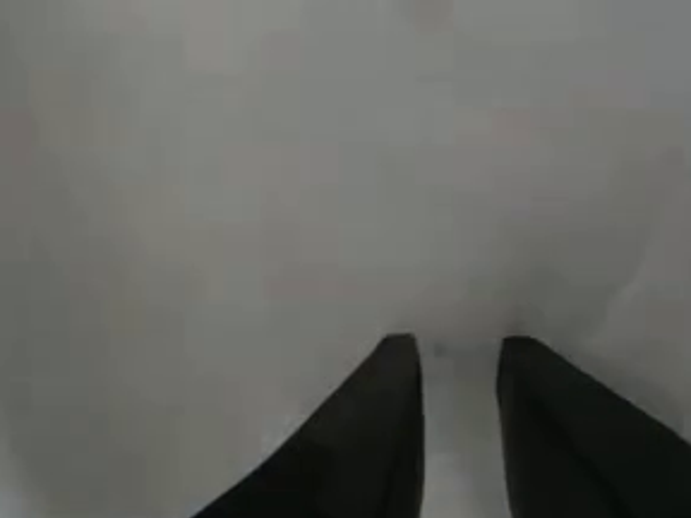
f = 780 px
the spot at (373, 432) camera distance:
75 mm
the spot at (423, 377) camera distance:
140 mm
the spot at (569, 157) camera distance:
131 mm
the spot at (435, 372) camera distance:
139 mm
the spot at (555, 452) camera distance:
77 mm
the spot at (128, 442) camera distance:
159 mm
